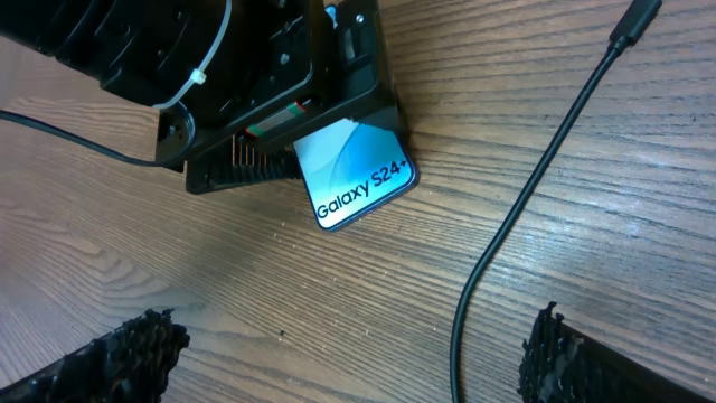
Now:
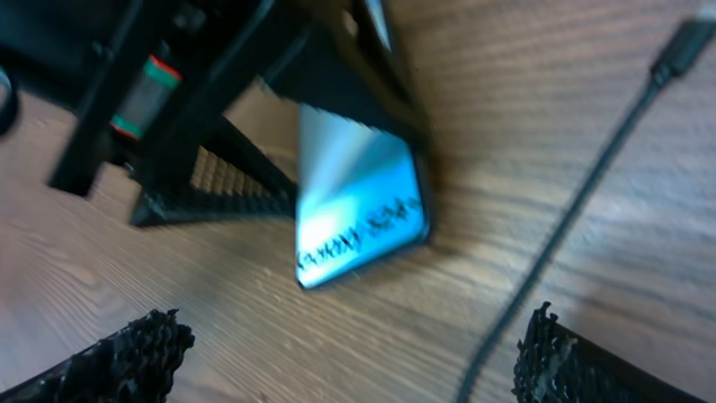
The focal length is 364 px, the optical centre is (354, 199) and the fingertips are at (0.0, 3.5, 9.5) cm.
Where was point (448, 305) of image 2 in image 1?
[449, 235]
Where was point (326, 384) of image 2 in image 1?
[340, 313]
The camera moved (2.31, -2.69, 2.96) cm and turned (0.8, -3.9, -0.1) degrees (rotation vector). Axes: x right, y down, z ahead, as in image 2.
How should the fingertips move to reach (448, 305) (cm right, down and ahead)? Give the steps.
In image 1: (449, 235)
Lens distortion: small
Corrected for the turn = (449, 235) rotated by (-0.8, 3.9, 0.1) degrees = (476, 241)
Disparity in y = 241 - 305 = -64 px
Pixels from centre = 241 - 199 = 42 px
Depth = (focal length × move down - pixels from centre × move ahead) / disparity = (364 × (-2.69) - 42 × 2.96) / (-64) = (-979.16 - 124.32) / (-64) = -1103.48 / (-64) = 17.2 cm
Right of the camera = (x - centre x) × depth / focal length = (448 - 354) × 17.2 / 364 = 4.4 cm
Down from the camera = (y - centre y) × depth / focal length = (305 - 199) × 17.2 / 364 = 5.0 cm
Offset = (right, down, depth) - fingertips = (4.4, 5.0, 17.2) - (0.0, 3.5, 9.5) = (4.4, 1.5, 7.7) cm
Would closing now pinch that exact spot? no
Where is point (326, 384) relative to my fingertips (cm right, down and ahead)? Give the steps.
In image 1: (340, 313)
Lens distortion: small
Corrected for the turn = (340, 313) rotated by (-0.8, 3.9, 0.1) degrees = (365, 319)
Disparity in y = 319 - 384 = -65 px
Pixels from centre = 319 - 199 = 120 px
Depth = (focal length × move down - pixels from centre × move ahead) / disparity = (364 × (-2.69) - 120 × 2.96) / (-65) = (-979.16 - 355.2) / (-65) = -1334.36 / (-65) = 20.5 cm
Right of the camera = (x - centre x) × depth / focal length = (326 - 354) × 20.5 / 364 = -1.6 cm
Down from the camera = (y - centre y) × depth / focal length = (384 - 199) × 20.5 / 364 = 10.4 cm
Offset = (right, down, depth) - fingertips = (-1.6, 10.4, 20.5) - (0.0, 3.5, 9.5) = (-1.6, 6.9, 11.0) cm
Would closing now pinch that exact spot? no
